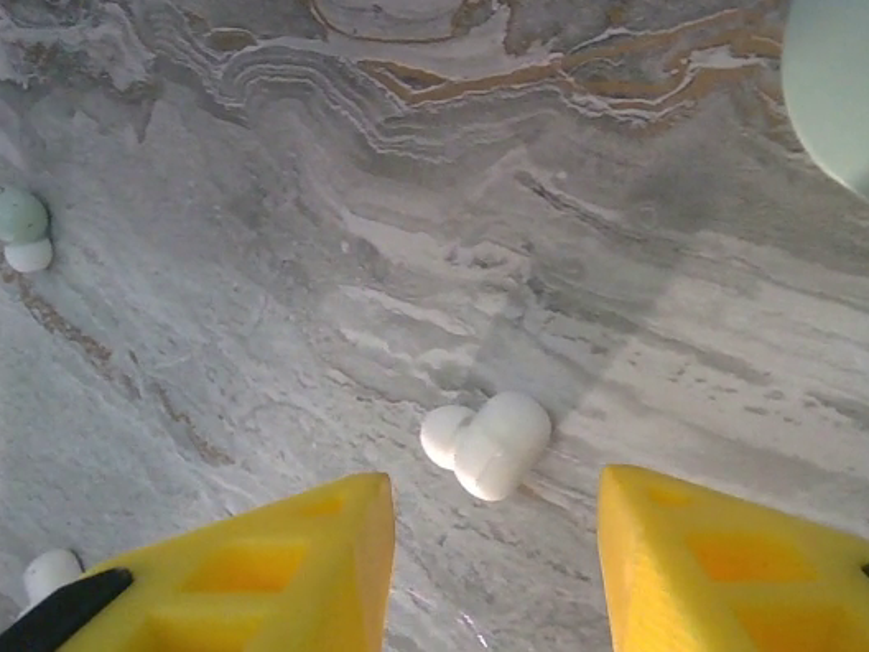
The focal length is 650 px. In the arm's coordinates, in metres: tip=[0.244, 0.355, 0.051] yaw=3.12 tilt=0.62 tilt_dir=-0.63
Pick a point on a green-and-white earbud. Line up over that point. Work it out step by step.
Green-and-white earbud: pixel (13, 229)
Where the gripper would land: (582, 428)
Error right in the image: about -0.169 m
Error up in the image: about 0.036 m
Image right, in the arm's axes = (cos(yaw), sin(yaw)) = (cos(3.12), sin(3.12)) = (-1.000, 0.022)
Image up, in the arm's axes = (-sin(yaw), cos(yaw)) = (-0.022, -1.000)
Move = error right * image right + error up * image up = -0.169 * (-1.000, 0.022) + 0.036 * (-0.022, -1.000) = (0.168, -0.040) m
Target = tip + move = (0.244, 0.355) + (0.168, -0.040) = (0.412, 0.315) m
Length of the move = sqrt(0.168^2 + (-0.040)^2) = 0.173 m
Lined up to begin with (within 0.02 m)? 0.173 >= 0.02, so no
